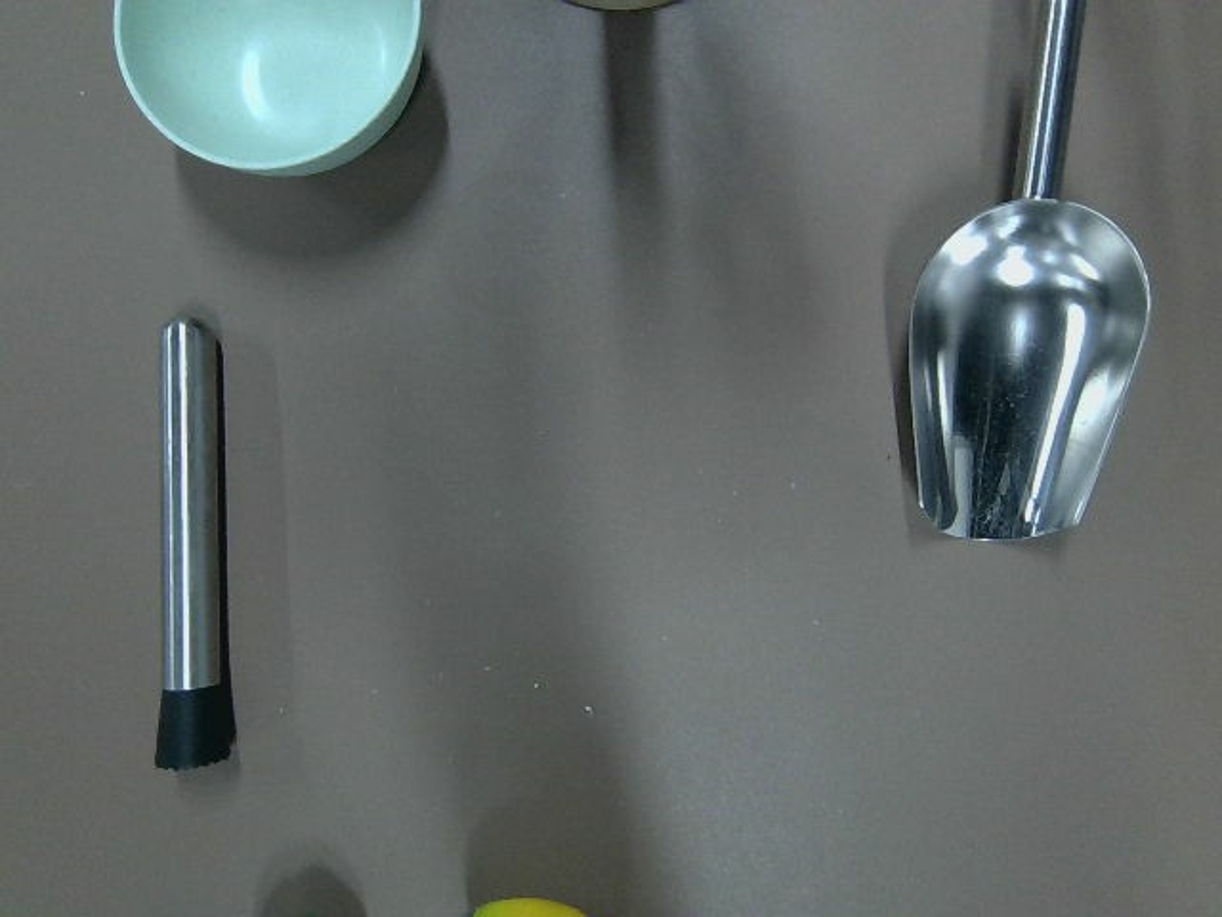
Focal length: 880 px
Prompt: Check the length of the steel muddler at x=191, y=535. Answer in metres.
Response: approx. 0.203 metres

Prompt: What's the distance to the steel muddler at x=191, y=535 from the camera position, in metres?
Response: approx. 0.407 metres

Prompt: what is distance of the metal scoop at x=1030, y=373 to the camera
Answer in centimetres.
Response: approx. 37.8 centimetres

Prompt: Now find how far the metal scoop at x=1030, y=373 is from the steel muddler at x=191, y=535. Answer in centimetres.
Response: approx. 38.1 centimetres

